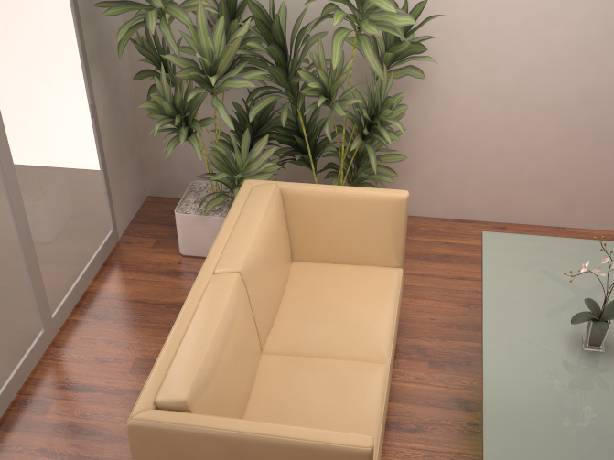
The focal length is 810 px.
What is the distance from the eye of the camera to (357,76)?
16.4 feet

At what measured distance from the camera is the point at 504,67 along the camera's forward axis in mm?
4805

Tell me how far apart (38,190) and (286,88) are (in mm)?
1445

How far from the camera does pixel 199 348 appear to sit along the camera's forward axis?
3.03 metres

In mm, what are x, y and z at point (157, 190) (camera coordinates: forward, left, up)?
(5679, 1048, 274)

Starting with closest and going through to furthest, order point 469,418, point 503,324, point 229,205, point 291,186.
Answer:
point 503,324 → point 469,418 → point 291,186 → point 229,205

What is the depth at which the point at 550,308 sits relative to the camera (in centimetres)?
365

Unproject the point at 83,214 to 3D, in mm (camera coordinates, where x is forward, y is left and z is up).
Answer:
(4659, 1293, 89)

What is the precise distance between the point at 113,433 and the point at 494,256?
2045mm

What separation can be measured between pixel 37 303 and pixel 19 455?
831 millimetres

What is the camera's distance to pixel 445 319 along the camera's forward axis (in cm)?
449

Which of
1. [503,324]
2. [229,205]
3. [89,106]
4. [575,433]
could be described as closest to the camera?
[575,433]

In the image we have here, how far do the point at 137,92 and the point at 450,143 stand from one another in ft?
6.69

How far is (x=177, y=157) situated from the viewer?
5510 millimetres

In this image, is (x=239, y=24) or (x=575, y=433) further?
(x=239, y=24)

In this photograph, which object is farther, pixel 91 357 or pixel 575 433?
pixel 91 357

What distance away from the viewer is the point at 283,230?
407 centimetres

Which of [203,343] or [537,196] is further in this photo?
[537,196]

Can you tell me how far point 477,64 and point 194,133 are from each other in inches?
67.2

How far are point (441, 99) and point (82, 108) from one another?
2119 millimetres

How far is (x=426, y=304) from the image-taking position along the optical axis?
460 centimetres

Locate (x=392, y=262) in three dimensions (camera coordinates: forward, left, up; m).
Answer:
(4.22, -0.44, -0.17)

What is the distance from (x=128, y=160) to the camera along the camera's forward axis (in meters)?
5.31
